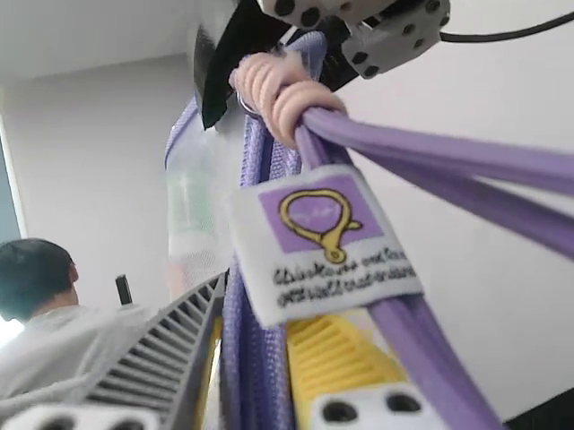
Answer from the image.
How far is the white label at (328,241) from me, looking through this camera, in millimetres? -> 98mm.
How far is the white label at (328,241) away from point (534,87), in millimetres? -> 736mm.
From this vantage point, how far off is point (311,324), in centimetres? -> 10.2cm.
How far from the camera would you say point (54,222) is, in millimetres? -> 1885mm.
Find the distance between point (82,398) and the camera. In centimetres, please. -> 7.9cm.
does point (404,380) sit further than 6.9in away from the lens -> No.
